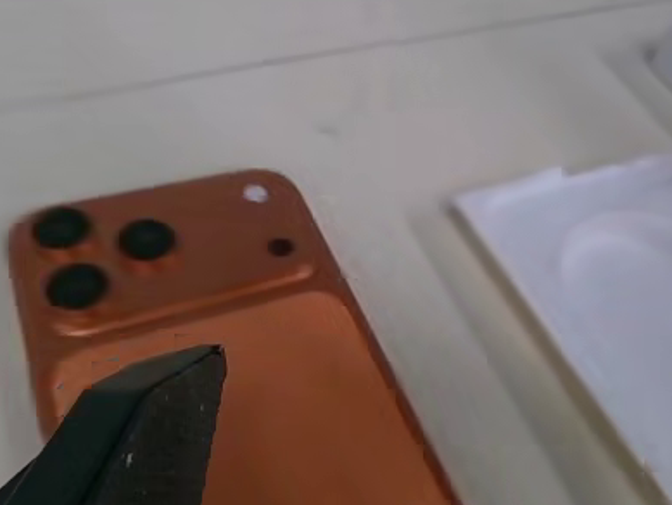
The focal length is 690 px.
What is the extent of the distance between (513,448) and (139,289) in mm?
101

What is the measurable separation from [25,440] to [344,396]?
0.237ft

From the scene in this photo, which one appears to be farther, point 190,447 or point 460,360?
point 460,360

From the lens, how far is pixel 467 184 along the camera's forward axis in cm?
22.4

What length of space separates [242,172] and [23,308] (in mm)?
69

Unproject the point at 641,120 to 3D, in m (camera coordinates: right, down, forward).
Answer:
(0.119, -0.051, 0.260)

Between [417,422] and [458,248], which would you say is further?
[458,248]

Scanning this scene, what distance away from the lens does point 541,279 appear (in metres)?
0.200

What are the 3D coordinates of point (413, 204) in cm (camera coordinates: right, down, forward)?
(2.5, -1.5, 21.6)

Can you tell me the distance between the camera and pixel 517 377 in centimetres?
17.7

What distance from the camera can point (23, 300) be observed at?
0.172 m

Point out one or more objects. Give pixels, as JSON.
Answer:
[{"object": "orange-copper phone", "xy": [277, 464]}]

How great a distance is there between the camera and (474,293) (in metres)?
0.195

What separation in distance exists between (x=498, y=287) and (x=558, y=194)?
4.9 centimetres

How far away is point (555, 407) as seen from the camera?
17.2 cm

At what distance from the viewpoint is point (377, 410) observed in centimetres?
15.9

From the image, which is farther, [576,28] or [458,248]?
[576,28]

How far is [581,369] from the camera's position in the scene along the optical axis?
0.180 m
